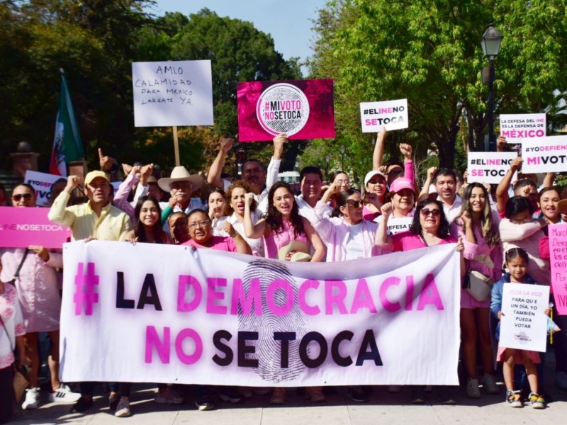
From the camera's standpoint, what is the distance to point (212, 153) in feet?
169

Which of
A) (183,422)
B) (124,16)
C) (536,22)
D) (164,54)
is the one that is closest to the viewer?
(183,422)

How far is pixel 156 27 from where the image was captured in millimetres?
33781

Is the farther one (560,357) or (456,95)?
(456,95)

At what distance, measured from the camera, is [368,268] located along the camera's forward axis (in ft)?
18.6

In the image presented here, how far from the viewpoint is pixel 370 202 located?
6.81 meters

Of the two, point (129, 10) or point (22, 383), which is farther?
point (129, 10)

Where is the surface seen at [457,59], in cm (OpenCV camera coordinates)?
(559, -491, 2247)

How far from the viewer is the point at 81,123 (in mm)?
25750

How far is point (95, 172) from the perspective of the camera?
5.93 m

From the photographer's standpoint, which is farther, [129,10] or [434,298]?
[129,10]

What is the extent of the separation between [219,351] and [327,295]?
3.22ft

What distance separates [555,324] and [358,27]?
19921 mm

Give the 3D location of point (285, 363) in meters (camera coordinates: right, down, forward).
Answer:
(0.02, 1.22, 5.62)

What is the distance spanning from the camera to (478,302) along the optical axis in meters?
5.88

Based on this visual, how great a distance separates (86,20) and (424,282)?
89.7 ft

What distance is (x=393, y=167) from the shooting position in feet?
27.3

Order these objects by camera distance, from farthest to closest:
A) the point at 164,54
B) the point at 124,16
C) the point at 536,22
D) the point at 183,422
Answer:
the point at 164,54, the point at 124,16, the point at 536,22, the point at 183,422

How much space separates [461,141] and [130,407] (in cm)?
4669

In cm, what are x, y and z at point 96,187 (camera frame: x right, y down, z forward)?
(-157, -21, 586)

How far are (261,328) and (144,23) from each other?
94.6 feet

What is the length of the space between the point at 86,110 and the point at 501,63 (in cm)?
1478

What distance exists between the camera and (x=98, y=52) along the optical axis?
82.5 ft
